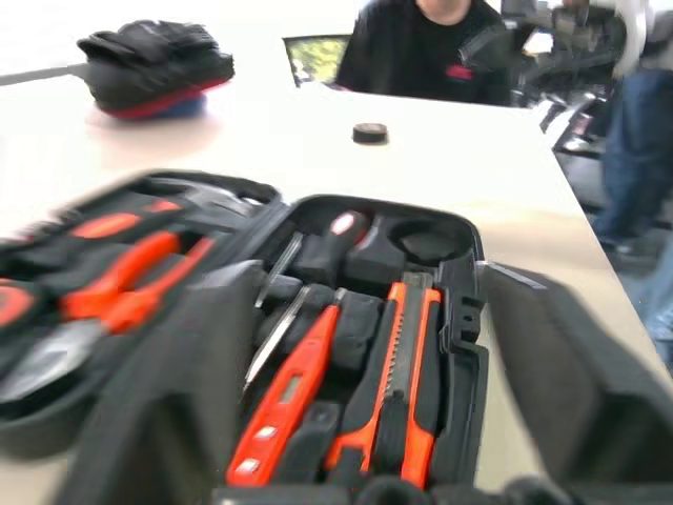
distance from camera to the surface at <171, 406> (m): 0.065
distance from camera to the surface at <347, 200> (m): 0.330
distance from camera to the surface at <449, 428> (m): 0.157
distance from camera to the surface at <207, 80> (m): 0.607
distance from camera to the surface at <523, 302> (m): 0.081
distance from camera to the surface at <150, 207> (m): 0.308
